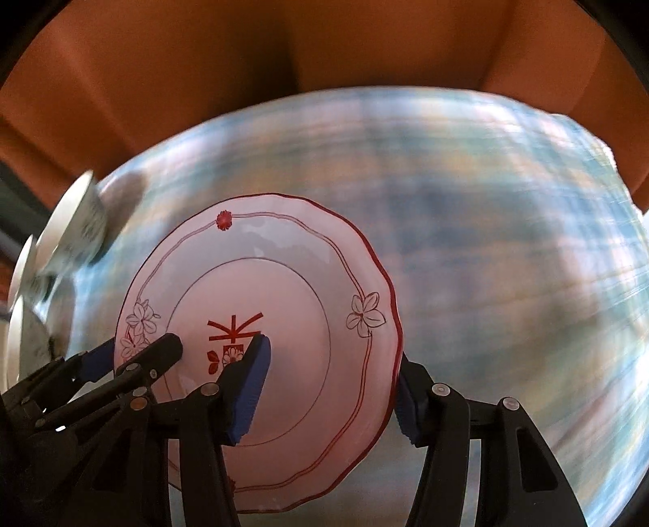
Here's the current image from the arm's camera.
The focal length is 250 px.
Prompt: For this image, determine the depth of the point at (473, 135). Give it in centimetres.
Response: About 18.1 cm

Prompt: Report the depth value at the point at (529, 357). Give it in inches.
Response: About 4.3 in

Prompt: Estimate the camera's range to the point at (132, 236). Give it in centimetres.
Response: About 19.7 cm

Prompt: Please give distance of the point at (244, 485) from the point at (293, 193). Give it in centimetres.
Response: About 18.5 cm

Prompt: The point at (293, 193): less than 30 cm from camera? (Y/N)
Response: Y

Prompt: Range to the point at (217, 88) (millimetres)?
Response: About 202 mm

